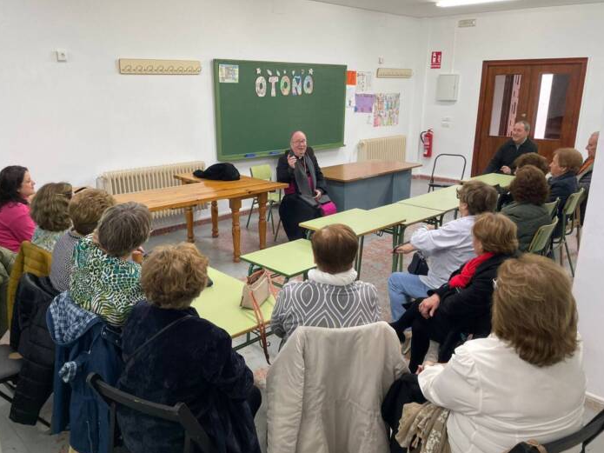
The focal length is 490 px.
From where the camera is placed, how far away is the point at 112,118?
496cm

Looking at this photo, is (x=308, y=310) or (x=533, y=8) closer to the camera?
(x=308, y=310)

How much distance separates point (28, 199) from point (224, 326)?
2037mm

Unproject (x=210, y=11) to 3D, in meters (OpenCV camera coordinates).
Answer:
(-1.01, -2.38, 5.50)

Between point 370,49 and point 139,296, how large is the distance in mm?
6676

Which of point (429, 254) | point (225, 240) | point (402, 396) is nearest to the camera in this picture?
point (402, 396)

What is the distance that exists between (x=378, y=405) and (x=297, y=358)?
342 mm

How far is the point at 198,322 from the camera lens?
5.08 ft

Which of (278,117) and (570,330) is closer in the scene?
(570,330)

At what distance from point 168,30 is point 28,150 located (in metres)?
1.88

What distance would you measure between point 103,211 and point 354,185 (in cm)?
379

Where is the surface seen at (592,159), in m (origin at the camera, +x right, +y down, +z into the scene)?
(2.84, -0.65, 4.82)

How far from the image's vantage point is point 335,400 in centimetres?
173

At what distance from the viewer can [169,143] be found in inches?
215

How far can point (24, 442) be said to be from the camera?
2.25 m

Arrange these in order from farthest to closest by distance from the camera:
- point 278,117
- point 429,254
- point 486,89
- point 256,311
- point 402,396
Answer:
point 486,89 → point 278,117 → point 429,254 → point 256,311 → point 402,396

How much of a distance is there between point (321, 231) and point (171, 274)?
620mm

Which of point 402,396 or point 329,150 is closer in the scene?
point 402,396

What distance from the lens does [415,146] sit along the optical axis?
29.7 feet

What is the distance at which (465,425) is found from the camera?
1416 mm

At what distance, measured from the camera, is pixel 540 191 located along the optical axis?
10.2ft

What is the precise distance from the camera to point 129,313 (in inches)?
70.9

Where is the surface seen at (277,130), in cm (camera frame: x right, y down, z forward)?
(-32, -125, 645)
